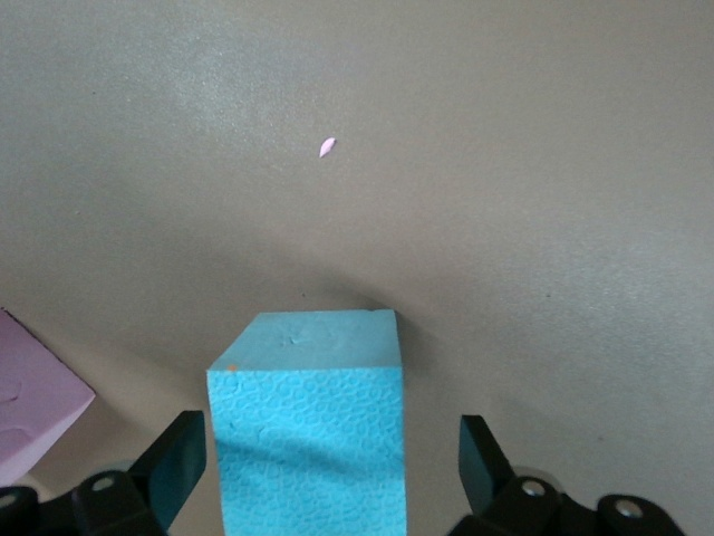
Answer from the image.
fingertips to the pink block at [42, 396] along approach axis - 16 mm
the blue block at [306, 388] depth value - 129 mm
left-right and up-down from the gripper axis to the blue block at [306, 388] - 6 mm to the left, then 31 mm up
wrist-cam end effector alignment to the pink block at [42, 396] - 123 mm to the left, then 9 mm up
